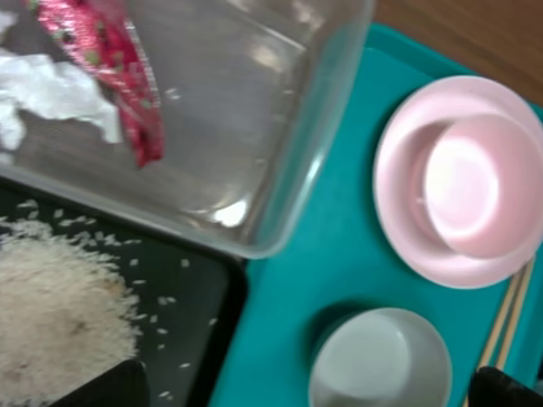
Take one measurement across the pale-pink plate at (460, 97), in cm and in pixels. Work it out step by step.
Actual span ≈ 18.5 cm
Opposite edges: (465, 77), (465, 288)
Apparent span = 288 - 77 = 211 px
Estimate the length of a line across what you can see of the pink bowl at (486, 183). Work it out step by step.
Actual span ≈ 12.0 cm
Opposite edges: (471, 118), (505, 254)
Apparent span = sqrt((505 - 471)^2 + (254 - 118)^2) = 140 px
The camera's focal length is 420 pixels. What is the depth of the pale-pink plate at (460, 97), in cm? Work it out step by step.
Depth = focal length * actual span / apparent span = 420 * 18.5 / 211 = 36.8 cm
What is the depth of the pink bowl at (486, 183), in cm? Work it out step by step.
Depth = focal length * actual span / apparent span = 420 * 12.0 / 140 = 36.0 cm
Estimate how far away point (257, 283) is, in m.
0.340
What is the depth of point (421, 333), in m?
0.353
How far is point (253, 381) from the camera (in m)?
0.345
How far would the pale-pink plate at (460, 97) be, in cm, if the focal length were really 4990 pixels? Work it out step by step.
Depth = focal length * actual span / apparent span = 4990 * 18.5 / 211 = 437.5 cm
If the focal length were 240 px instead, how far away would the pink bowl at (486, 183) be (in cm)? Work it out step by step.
Depth = focal length * actual span / apparent span = 240 * 12.0 / 140 = 20.6 cm
